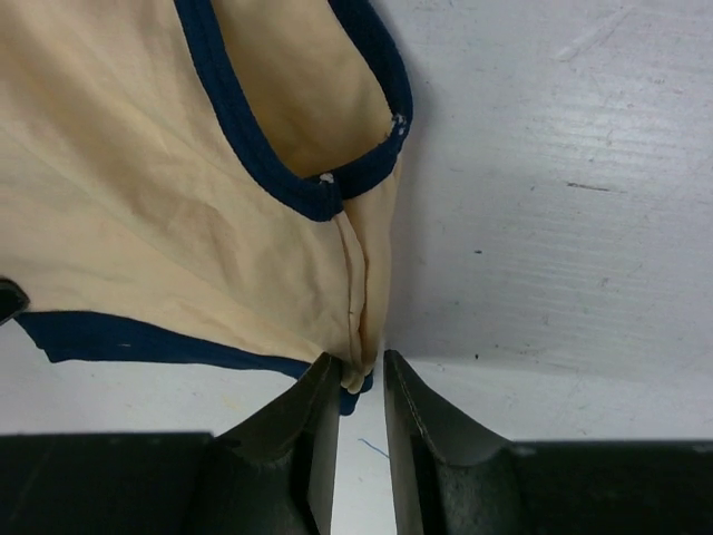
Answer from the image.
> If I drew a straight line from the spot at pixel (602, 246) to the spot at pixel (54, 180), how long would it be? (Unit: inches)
6.4 inches
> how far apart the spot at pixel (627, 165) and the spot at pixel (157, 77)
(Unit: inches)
4.5 inches
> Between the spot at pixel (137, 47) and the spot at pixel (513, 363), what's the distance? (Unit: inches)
5.5 inches
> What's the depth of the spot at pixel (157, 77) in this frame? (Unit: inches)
4.2 inches
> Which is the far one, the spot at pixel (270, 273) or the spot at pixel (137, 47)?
the spot at pixel (270, 273)
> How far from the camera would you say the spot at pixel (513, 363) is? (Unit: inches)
5.8 inches
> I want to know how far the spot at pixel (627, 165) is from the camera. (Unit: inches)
3.9 inches
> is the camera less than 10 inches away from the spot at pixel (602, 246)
yes
